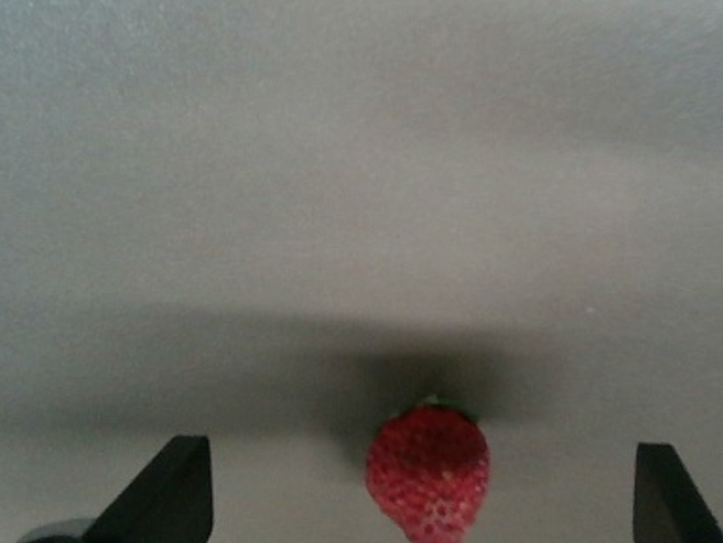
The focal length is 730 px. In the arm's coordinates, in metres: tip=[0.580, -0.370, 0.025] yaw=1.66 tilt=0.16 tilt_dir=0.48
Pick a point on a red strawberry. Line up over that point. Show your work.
Red strawberry: at (429, 455)
Spot straight below the gripper: (424, 470)
Gap right in the picture: about 0.001 m
Gap up in the picture: about 0.002 m
Picture right, in the arm's axes = (cos(yaw), sin(yaw)) = (cos(1.66), sin(1.66)) = (-0.089, 0.996)
Picture up, in the arm's axes = (-sin(yaw), cos(yaw)) = (-0.996, -0.089)
Move = gap right * picture right + gap up * picture up = 0.001 * (-0.089, 0.996) + 0.002 * (-0.996, -0.089) = (-0.002, 0.001) m
Target = tip + move = (0.580, -0.370) + (-0.002, 0.001) = (0.578, -0.369) m
Distance to move = sqrt((-0.002)^2 + 0.001^2) = 0.002 m
Lined up to begin with (within 0.02 m)? 0.002 < 0.02, so yes
